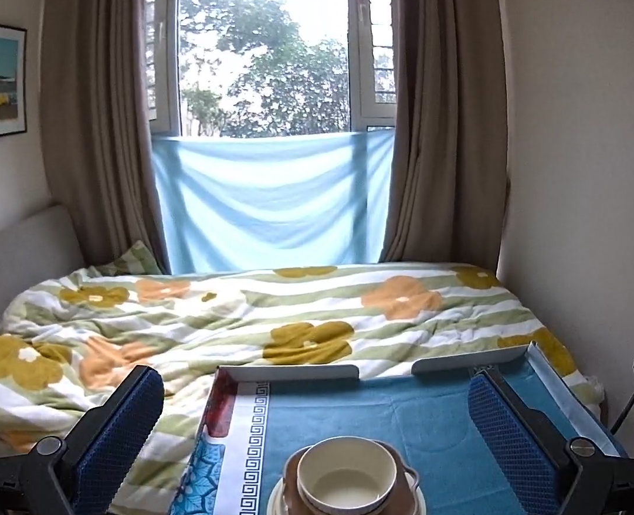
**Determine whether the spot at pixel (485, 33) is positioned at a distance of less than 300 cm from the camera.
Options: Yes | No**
Yes

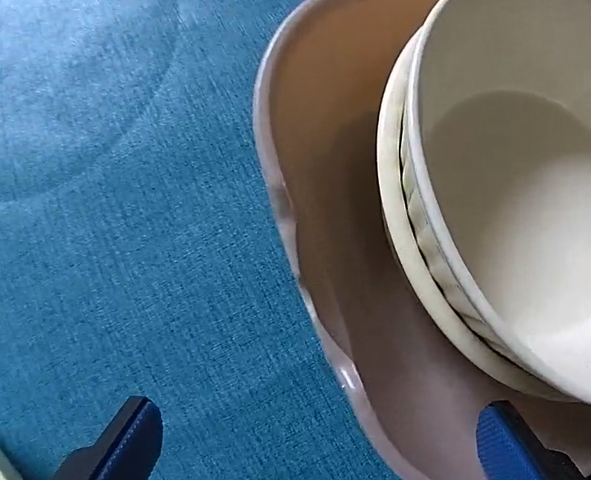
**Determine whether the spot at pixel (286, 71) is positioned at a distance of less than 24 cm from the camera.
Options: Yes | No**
Yes

